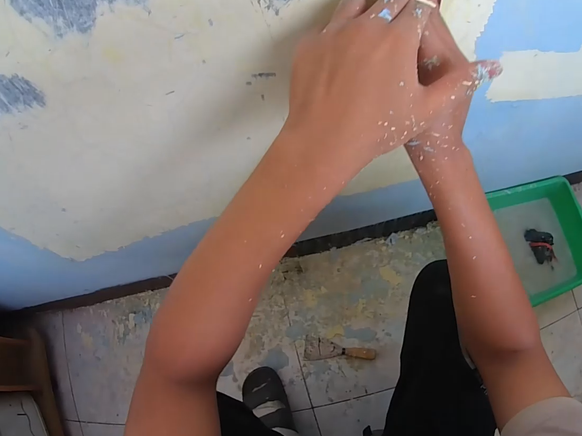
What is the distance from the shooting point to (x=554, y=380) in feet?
0.683

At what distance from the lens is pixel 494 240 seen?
0.870 ft

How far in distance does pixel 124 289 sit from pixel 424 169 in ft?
2.927

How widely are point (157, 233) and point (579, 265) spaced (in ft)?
3.564

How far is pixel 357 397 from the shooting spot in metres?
0.693

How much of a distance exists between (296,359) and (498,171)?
653mm

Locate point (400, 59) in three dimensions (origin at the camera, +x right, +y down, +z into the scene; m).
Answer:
(0.065, -0.102, 0.180)

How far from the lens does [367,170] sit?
1.750 feet

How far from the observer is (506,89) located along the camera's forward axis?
35.6cm

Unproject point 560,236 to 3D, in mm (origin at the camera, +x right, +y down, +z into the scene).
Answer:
(783, 54, 715)

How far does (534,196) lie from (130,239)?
1.080 meters

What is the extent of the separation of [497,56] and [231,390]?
34.80 inches

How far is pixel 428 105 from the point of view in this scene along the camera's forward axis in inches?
7.47

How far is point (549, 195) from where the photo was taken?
30.24 inches

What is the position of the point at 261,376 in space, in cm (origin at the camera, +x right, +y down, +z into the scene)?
(-8.7, 38.2, 72.5)

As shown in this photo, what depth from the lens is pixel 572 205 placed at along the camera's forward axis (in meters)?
0.684

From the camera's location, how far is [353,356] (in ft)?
2.382
